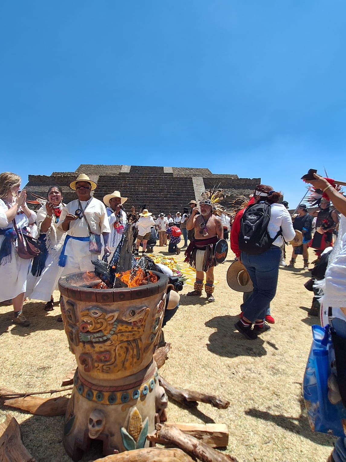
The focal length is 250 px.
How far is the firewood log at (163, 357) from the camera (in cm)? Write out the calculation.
Edge pixels: (165, 342), (158, 368)
True size ≈ 25.6 cm
Size in the image = √((165 - 158)² + (368 - 342)²) = 27 px
Distance from the camera = focal length · true size / size in the image = 250 · 25.6 / 27 = 237.0 cm
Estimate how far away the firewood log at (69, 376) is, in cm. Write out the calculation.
Edge pixels: (75, 369), (61, 386)
True size ≈ 18.1 cm
Size in the image = √((75 - 61)² + (386 - 369)²) = 22 px
Distance from the camera = focal length · true size / size in the image = 250 · 18.1 / 22 = 205.7 cm
